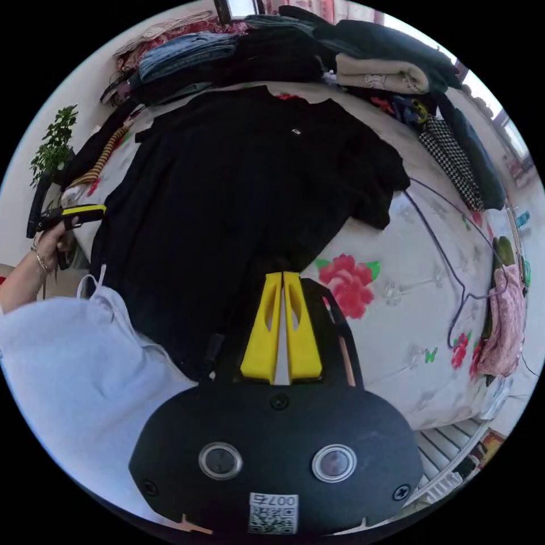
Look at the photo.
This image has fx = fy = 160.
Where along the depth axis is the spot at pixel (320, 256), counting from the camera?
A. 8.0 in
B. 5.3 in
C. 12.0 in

A

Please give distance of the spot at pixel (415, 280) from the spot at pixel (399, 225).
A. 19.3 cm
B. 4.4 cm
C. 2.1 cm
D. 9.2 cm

D

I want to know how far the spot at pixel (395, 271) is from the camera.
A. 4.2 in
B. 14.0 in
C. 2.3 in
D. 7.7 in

D

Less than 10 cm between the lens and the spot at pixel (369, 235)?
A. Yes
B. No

B

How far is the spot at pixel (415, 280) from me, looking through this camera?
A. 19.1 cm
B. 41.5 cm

A

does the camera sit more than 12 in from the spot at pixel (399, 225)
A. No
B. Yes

A

